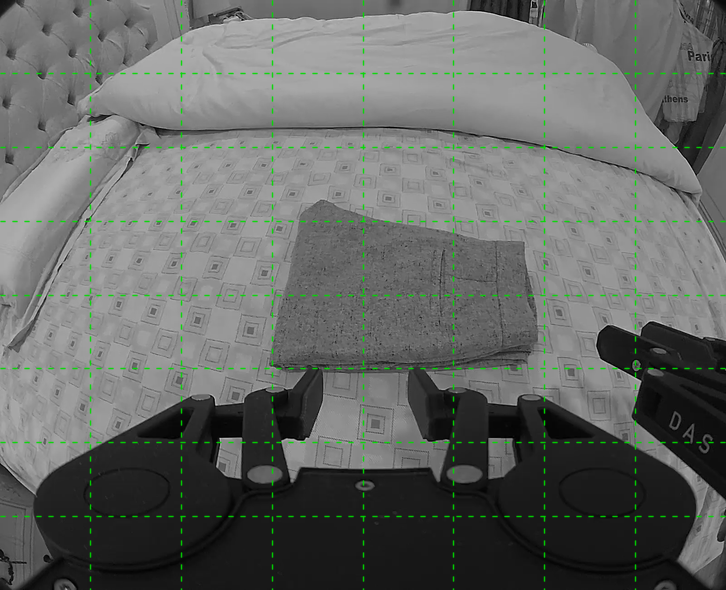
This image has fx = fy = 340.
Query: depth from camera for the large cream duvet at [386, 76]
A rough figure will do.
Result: Somewhere near 560 millimetres.
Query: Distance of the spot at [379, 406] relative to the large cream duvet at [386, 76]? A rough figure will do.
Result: They're about 594 millimetres apart.
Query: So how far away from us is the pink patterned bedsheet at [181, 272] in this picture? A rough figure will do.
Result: The pink patterned bedsheet at [181, 272] sits about 377 millimetres away.
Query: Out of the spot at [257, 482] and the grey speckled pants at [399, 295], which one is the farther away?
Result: Farther: the grey speckled pants at [399, 295]
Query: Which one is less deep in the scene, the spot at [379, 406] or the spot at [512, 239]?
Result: the spot at [379, 406]
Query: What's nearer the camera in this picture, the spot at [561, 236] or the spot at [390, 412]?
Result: It looks like the spot at [390, 412] is nearer.
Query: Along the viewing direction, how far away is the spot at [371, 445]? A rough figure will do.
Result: Close to 271 millimetres.
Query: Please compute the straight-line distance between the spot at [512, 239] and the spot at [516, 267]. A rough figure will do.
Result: Close to 63 millimetres.
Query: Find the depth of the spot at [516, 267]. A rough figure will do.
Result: Maybe 354 millimetres.
